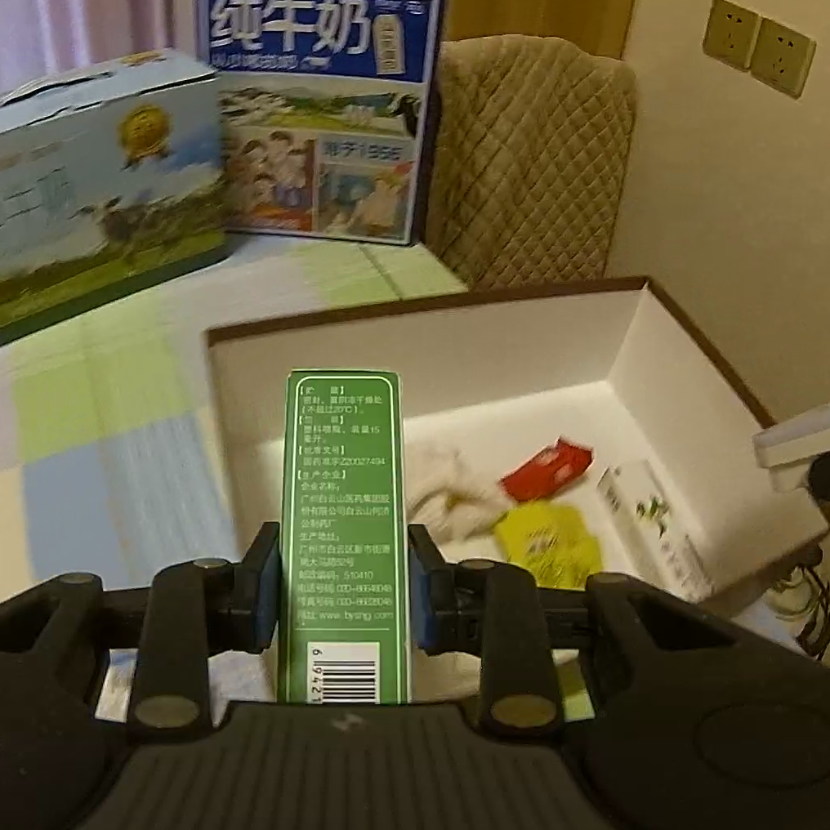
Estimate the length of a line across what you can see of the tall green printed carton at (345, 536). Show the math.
True span ≈ 2.9 cm
Edge pixels: (280, 537), (406, 536)
Span in pixels = √((406 − 280)² + (537 − 536)²) = 126 px
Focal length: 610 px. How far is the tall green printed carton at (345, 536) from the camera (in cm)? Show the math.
Depth = focal length × true span / span in pixels = 610 × 2.9 / 126 = 14.0 cm
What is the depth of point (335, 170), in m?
0.589
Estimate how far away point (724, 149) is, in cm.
71.6
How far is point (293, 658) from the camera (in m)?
0.123
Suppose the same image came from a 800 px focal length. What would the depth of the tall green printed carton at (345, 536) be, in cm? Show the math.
Depth = focal length × true span / span in pixels = 800 × 2.9 / 126 = 18.4 cm
